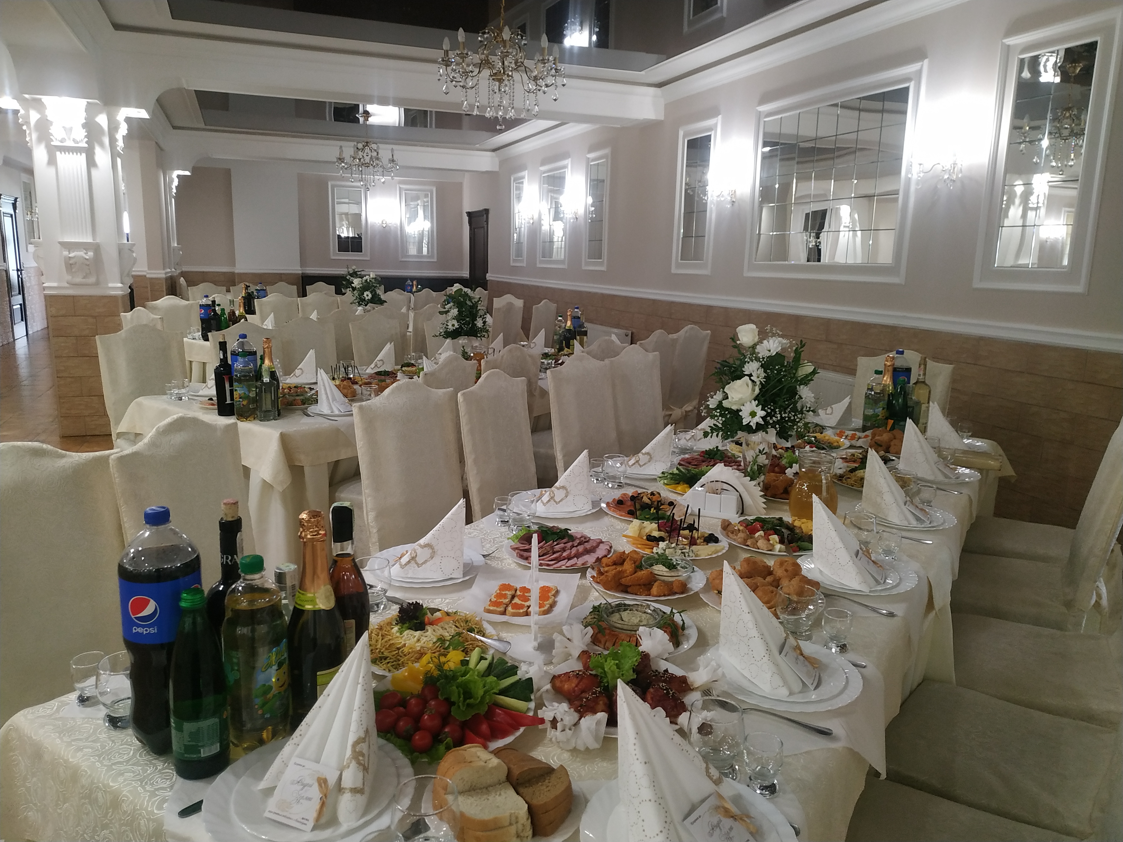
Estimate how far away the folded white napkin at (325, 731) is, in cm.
97.4
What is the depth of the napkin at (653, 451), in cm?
245.1
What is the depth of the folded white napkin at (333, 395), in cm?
331.8
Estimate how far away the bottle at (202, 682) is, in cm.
100.3
